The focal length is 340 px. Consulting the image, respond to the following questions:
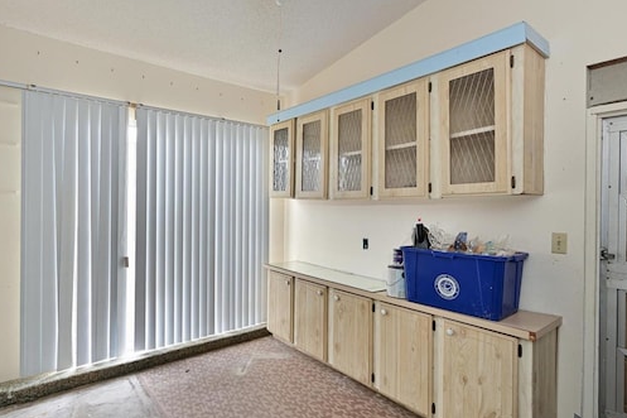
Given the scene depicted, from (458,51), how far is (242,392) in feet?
9.03

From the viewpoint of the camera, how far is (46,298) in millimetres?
2442

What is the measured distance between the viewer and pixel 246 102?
3.71 meters

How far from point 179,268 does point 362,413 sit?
1.99 m

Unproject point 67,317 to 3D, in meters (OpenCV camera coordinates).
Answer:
(-1.96, 0.86, 2.53)

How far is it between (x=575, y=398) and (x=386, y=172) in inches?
68.4

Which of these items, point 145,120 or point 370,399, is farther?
point 145,120

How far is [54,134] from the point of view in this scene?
251 centimetres

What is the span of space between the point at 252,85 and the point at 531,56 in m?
2.57

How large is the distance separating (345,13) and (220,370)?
310 cm

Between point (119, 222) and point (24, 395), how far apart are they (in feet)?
4.63

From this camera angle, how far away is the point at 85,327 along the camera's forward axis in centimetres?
261

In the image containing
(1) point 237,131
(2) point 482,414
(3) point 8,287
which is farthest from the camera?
(1) point 237,131

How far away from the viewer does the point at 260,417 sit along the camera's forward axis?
7.30ft

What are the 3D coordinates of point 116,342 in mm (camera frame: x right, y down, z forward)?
(-1702, 1153, 2764)

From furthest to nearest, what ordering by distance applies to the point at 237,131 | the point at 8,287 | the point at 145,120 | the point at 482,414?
the point at 237,131 > the point at 145,120 > the point at 8,287 > the point at 482,414

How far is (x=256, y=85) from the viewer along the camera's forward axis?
147 inches

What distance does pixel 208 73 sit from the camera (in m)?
3.35

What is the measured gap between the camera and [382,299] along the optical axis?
95.7 inches

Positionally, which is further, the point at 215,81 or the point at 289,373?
the point at 215,81

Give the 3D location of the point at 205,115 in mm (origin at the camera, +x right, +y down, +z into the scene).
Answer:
(-1085, -917, 3355)

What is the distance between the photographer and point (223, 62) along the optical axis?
317 centimetres

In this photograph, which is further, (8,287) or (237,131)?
(237,131)
